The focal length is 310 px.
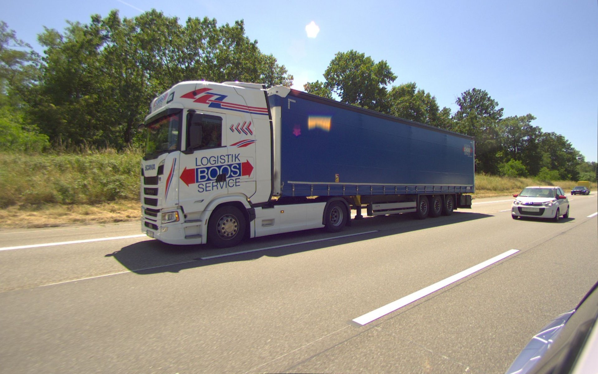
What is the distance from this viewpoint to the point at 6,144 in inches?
616

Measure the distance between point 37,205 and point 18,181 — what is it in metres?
1.26

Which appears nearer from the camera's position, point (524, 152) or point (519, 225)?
point (519, 225)

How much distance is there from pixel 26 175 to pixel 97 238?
261 inches

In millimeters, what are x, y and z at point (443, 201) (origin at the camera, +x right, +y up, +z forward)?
(6939, -829, 14485)

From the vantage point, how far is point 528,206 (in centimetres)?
1334

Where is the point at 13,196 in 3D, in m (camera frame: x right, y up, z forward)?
(-10.42, -0.46, 11.45)

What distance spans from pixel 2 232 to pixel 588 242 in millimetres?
16457

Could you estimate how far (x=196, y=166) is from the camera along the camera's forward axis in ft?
22.4

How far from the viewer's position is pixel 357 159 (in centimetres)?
1021

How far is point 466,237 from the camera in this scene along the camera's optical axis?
28.1ft

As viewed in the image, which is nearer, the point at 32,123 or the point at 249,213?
the point at 249,213

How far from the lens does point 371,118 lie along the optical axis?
10.8 meters

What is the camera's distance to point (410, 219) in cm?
1295

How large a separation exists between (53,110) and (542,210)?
29.1 m

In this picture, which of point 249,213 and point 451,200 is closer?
point 249,213

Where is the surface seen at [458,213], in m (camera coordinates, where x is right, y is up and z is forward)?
(8.06, -1.44, 15.22)

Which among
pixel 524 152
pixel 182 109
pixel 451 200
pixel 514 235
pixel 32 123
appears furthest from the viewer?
pixel 524 152

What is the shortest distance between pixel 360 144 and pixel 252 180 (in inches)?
173

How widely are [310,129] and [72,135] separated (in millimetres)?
22067

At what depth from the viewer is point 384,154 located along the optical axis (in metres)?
11.3

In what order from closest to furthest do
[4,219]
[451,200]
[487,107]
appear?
[4,219], [451,200], [487,107]

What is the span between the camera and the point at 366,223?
1159 centimetres
